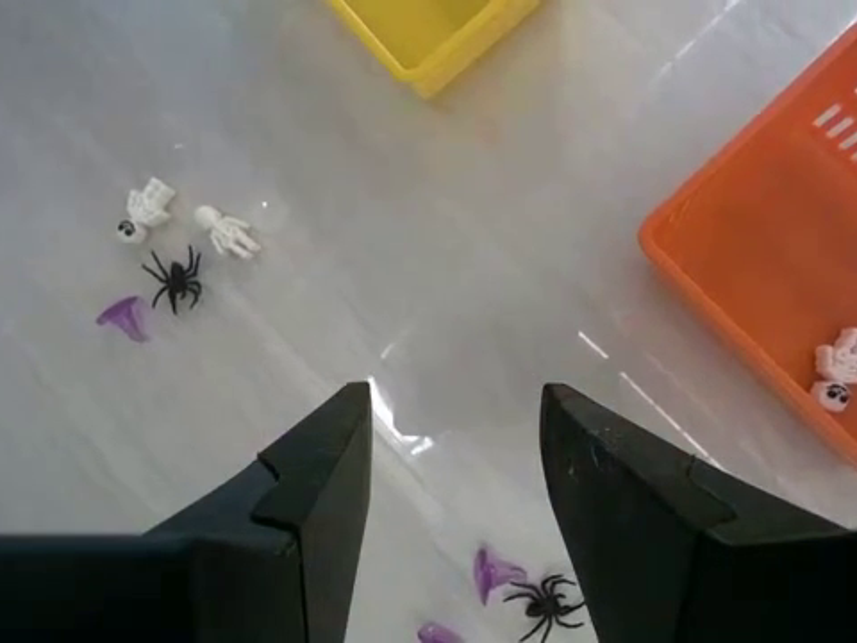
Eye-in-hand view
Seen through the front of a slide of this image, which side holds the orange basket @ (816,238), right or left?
right
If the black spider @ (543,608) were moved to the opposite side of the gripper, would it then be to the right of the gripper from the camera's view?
no
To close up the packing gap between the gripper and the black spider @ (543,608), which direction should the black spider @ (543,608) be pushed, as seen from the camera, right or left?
left
